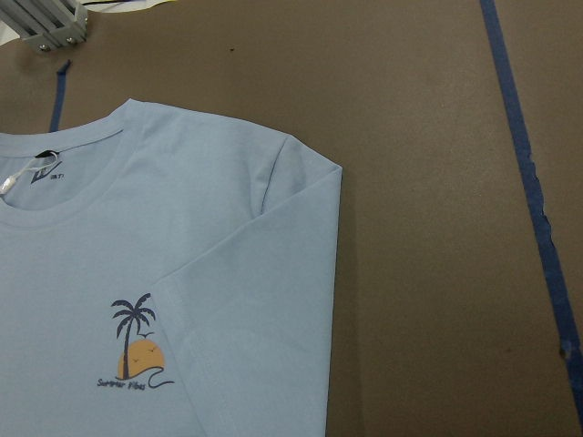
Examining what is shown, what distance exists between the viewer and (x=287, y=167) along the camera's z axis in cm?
32.9

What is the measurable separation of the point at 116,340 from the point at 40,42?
319 mm

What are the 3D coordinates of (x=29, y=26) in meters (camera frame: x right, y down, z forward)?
(-0.259, -0.187, 0.412)

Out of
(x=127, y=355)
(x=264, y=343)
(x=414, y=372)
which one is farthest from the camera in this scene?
(x=127, y=355)

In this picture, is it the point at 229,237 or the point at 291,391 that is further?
the point at 229,237

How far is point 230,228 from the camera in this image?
0.325m

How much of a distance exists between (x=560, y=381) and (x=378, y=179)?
0.166 m

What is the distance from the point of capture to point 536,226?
27.0 cm

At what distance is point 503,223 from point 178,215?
0.239 m

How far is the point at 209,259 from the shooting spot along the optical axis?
1.044 feet

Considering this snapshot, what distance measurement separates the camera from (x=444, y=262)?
27.7 centimetres

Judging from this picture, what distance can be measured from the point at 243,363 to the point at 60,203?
0.743 feet

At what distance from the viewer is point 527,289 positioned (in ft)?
0.851

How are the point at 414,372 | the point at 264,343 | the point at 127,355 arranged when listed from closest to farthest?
the point at 414,372
the point at 264,343
the point at 127,355

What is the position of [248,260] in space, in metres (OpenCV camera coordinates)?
(-0.033, 0.032, 0.310)

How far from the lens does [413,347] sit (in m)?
0.265

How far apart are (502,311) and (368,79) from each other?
0.650 ft

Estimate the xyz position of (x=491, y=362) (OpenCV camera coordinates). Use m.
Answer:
(0.119, 0.087, 0.252)

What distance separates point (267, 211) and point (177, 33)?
216 mm

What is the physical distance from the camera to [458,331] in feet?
0.858

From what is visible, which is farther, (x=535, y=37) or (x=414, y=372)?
(x=535, y=37)

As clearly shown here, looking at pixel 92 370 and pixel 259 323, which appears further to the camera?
pixel 92 370

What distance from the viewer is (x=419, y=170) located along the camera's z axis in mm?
302
